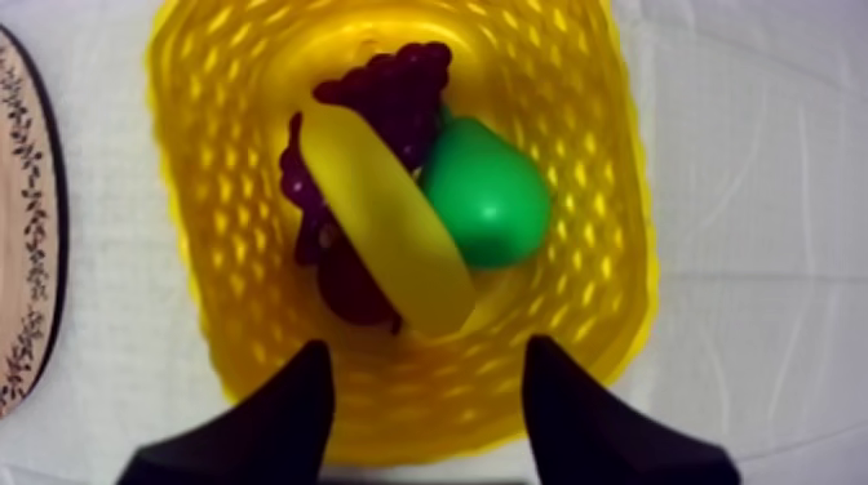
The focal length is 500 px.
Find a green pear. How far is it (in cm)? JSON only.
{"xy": [488, 194], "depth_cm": 23.2}
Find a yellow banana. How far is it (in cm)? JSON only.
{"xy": [388, 237], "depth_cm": 19.4}
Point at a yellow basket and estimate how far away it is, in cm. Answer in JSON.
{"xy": [195, 194], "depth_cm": 17.2}
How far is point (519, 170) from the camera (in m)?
0.235
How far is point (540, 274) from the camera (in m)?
0.280
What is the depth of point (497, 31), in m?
0.251
